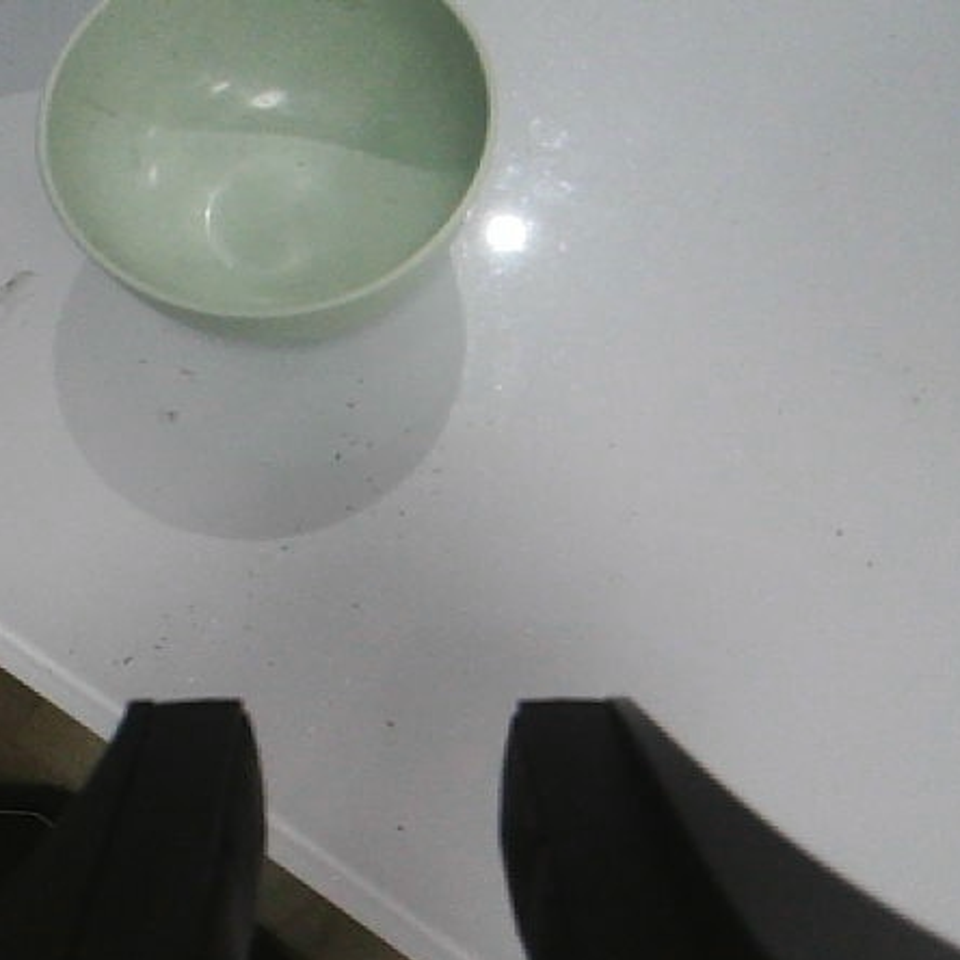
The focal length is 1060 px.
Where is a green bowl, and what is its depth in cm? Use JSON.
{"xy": [260, 161], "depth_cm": 37.0}
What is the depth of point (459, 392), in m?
0.345
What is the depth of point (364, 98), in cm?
36.1
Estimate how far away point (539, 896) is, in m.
0.090
